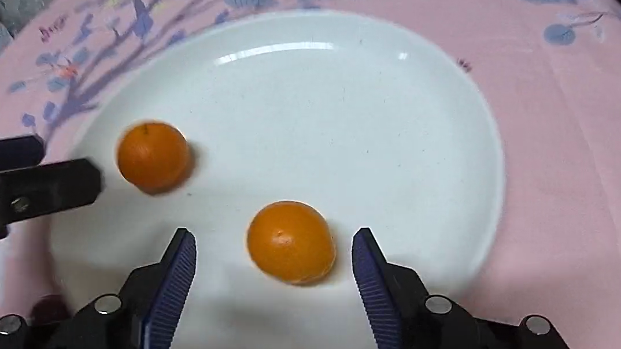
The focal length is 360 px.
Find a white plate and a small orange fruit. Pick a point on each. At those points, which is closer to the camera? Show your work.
White plate: at (348, 116), depth: about 21.7 cm
Small orange fruit: at (290, 244), depth: about 13.5 cm
Depths: 13.5 < 21.7
Answer: small orange fruit
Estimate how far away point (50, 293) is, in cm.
18.1
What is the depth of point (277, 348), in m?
0.135
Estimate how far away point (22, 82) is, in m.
0.388
